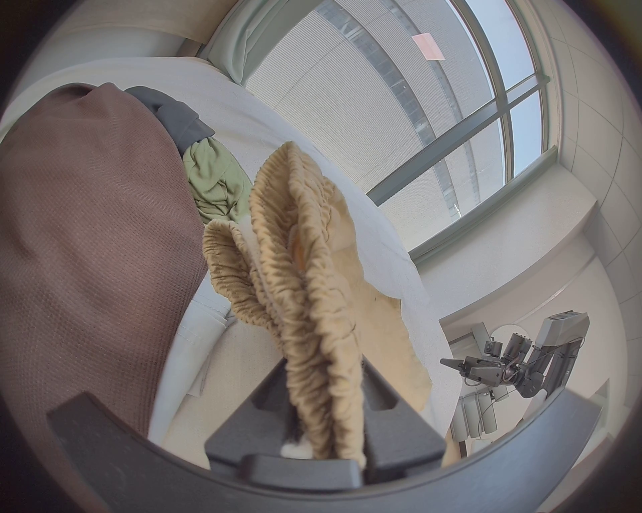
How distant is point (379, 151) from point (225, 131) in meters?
1.27

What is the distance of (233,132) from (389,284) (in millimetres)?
569

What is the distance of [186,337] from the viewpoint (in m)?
0.10

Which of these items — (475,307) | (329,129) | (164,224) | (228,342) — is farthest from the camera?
(475,307)

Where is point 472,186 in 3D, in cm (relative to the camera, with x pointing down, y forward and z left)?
(-78.9, 145.6, -167.6)

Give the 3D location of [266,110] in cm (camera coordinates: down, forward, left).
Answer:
(-64.7, 59.8, 24.3)

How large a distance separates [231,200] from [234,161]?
7.8 centimetres

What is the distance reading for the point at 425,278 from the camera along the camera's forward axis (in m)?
1.88

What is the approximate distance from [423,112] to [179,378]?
1.70m

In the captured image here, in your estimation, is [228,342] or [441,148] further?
[441,148]

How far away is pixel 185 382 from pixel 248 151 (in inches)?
14.94

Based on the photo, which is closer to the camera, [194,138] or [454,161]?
[194,138]

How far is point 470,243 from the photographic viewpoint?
1.60m

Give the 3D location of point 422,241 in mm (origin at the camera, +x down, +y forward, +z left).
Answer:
(-192, 1985, -1257)

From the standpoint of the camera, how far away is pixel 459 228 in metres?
1.61

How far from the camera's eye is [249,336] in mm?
147

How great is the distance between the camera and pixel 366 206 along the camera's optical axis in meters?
0.96

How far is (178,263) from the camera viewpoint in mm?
109

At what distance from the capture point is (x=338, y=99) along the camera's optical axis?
863mm

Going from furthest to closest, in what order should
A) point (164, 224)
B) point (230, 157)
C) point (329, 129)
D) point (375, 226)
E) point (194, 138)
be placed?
point (329, 129), point (375, 226), point (230, 157), point (194, 138), point (164, 224)

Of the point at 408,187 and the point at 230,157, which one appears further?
the point at 408,187

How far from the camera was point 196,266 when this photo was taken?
0.13 m

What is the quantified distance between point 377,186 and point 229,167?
4.858ft
